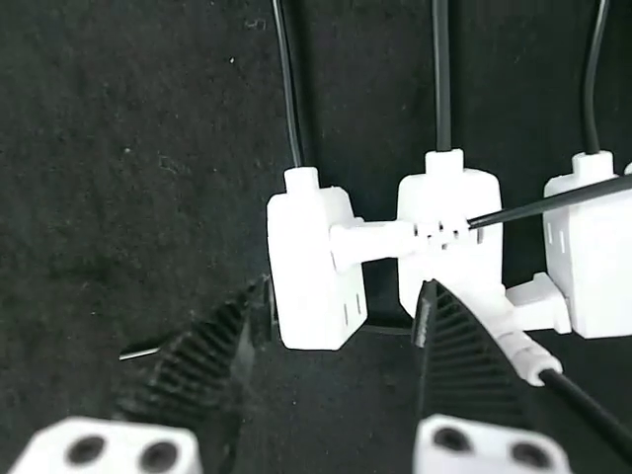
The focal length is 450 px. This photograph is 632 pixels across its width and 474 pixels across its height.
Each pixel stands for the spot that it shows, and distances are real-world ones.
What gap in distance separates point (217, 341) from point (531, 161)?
0.388 ft

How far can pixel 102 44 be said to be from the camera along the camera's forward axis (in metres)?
0.144

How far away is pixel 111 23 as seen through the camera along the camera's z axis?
5.59 inches

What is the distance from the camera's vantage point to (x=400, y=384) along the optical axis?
0.178m

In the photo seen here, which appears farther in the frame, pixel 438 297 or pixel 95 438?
pixel 438 297

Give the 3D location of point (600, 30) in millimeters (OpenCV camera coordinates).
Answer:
(89, -61, 137)

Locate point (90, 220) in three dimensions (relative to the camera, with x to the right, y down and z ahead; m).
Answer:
(-0.079, -0.004, 0.162)

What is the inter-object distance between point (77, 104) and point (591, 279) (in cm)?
17.3

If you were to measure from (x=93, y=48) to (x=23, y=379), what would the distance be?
0.440 feet

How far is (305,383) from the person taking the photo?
0.179m

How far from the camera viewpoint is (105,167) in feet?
0.511

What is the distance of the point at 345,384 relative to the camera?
0.179 meters

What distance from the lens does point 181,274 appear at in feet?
0.547

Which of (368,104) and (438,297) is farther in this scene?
(368,104)

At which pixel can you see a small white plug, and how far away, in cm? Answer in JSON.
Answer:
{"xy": [370, 240], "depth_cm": 13.3}

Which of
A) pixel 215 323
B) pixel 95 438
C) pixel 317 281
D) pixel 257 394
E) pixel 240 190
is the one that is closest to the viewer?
pixel 95 438

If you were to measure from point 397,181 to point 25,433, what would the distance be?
188 mm

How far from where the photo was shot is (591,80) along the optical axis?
0.465ft
